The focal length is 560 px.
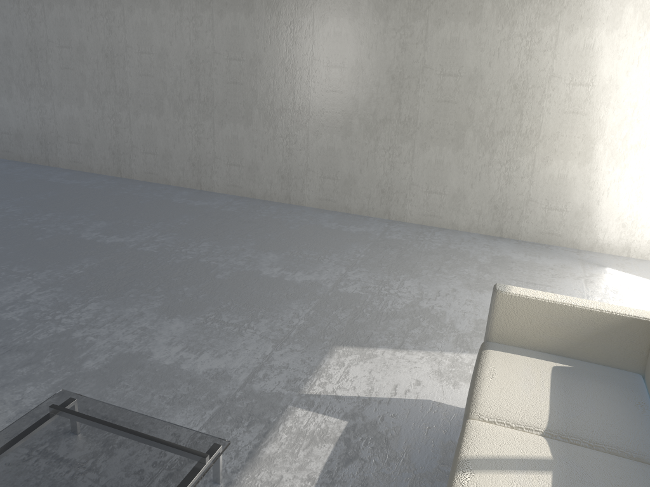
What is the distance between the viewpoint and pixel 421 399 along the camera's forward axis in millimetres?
2550

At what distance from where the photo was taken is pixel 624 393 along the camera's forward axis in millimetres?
2003

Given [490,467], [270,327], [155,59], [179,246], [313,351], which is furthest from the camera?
[155,59]

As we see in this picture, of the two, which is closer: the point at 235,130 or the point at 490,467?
the point at 490,467

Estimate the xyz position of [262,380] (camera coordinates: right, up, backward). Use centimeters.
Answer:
(-29, -64, -262)

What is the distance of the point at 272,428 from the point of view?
2.29 metres

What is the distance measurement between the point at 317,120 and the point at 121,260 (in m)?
2.22

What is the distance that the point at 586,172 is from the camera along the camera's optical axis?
450 centimetres

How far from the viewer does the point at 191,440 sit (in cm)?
192

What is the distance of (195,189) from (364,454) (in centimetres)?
418

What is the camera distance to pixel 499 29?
4.41 metres

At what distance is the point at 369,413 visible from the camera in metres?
2.43

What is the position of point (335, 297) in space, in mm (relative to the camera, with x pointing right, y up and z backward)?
(66, -337, -3532)

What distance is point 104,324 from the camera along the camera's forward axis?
3029mm

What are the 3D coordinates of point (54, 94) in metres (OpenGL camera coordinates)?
(-2.93, 1.62, -6.10)

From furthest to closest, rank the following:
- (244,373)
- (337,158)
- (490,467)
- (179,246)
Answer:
(337,158)
(179,246)
(244,373)
(490,467)

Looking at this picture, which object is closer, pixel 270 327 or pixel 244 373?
pixel 244 373

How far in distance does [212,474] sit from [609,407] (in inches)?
54.8

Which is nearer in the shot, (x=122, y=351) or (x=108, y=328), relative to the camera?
(x=122, y=351)

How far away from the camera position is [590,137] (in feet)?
14.5

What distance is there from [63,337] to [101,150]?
146 inches

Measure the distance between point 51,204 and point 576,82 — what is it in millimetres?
4532

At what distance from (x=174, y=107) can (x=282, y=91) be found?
1.20 m
